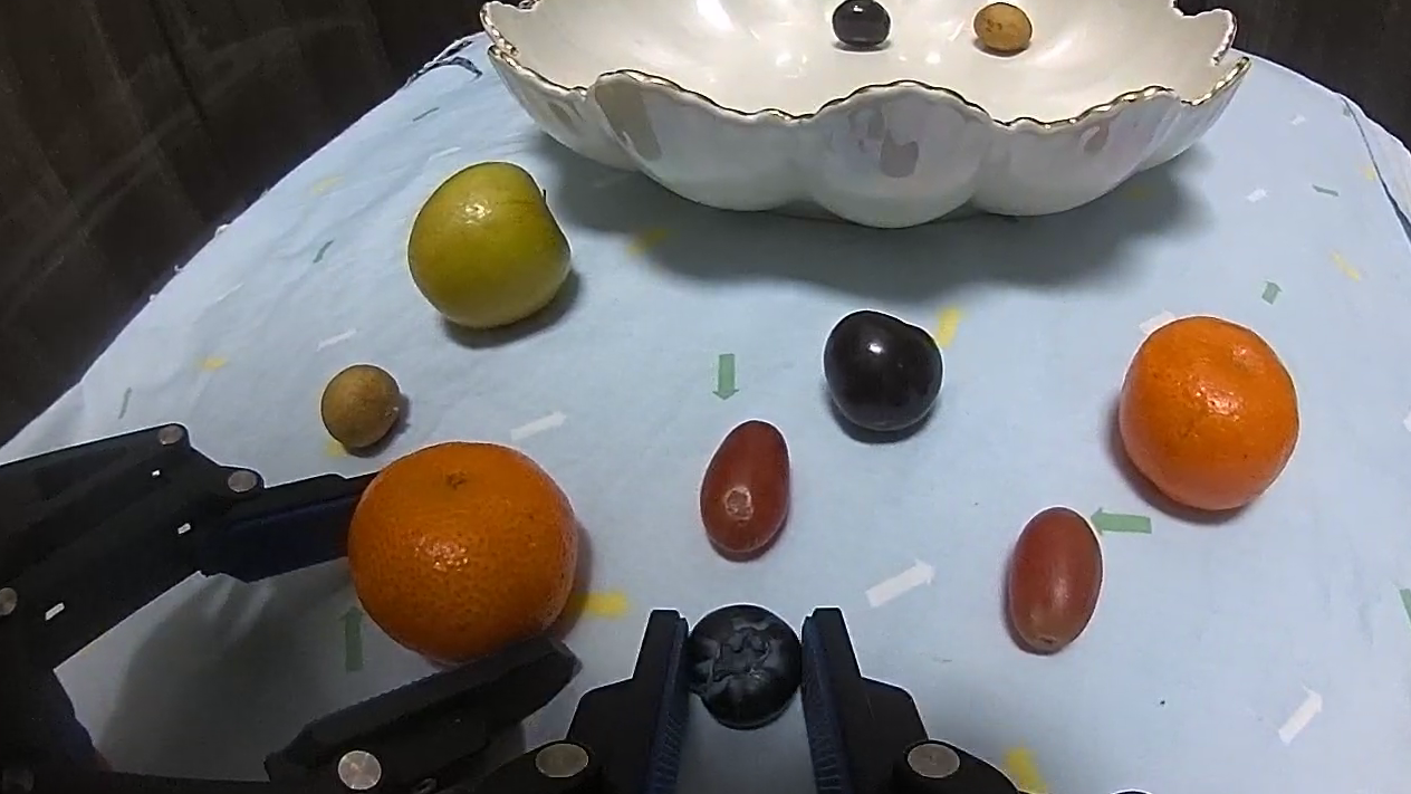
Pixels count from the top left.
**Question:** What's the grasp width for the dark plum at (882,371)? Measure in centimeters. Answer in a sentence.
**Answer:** From the image, the width of the dark plum at (882,371) is estimated at 3 cm.

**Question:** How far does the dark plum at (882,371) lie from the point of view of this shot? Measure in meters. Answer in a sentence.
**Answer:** The dark plum at (882,371) has a depth from the camera of 0.14 m.

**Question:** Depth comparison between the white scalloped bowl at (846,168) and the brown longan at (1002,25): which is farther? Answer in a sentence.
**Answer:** In this photo, of the white scalloped bowl at (846,168) and the brown longan at (1002,25), the more distant one is the brown longan.

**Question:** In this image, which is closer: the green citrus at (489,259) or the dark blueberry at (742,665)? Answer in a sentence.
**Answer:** For the green citrus at (489,259) versus the dark blueberry at (742,665), closer to the camera is the dark blueberry.

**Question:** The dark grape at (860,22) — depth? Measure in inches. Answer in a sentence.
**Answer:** The camera sees the dark grape at (860,22) at a depth of 11 in.

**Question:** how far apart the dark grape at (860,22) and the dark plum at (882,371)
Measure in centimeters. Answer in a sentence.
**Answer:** Measured point to point, the dark grape at (860,22) and the dark plum at (882,371) are 22 cm apart.

